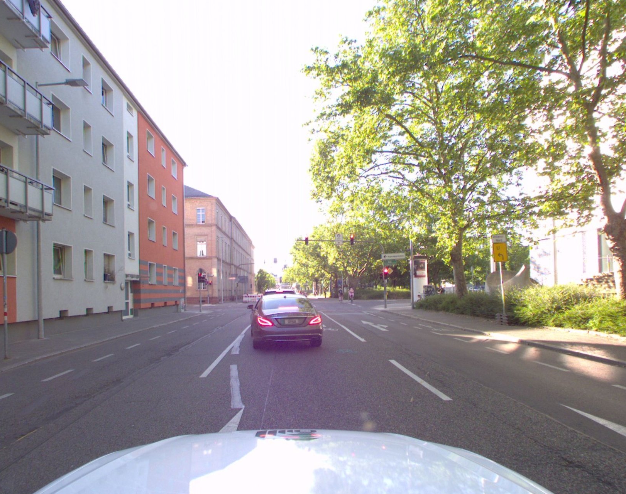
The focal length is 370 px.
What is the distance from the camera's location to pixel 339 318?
773 inches

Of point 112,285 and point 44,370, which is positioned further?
point 112,285

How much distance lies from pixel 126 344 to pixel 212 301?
120 feet

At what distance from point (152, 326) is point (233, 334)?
583cm

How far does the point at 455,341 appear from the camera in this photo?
11124 mm

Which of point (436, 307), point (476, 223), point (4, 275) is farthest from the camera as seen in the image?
point (476, 223)

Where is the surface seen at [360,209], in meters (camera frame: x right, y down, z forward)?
(2.90, -2.25, 24.73)

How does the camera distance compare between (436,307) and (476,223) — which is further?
(476,223)

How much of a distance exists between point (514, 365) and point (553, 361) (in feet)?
3.38

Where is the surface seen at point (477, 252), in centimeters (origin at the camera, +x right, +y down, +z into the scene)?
(1104, 44, 2656)

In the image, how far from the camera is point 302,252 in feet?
246

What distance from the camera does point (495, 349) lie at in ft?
31.8

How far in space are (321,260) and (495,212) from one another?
162ft

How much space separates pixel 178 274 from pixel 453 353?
2412 centimetres

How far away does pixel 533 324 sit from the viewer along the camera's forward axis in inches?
544

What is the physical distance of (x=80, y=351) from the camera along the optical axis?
392 inches

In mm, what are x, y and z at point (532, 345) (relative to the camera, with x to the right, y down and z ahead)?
(5898, 2679, 10497)

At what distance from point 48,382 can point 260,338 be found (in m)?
4.64

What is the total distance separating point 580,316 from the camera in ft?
38.7

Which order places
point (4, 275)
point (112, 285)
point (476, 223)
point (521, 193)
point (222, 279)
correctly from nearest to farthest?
1. point (4, 275)
2. point (112, 285)
3. point (521, 193)
4. point (476, 223)
5. point (222, 279)

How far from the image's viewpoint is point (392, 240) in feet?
168

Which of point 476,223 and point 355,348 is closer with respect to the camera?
point 355,348

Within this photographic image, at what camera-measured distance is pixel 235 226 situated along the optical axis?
213ft
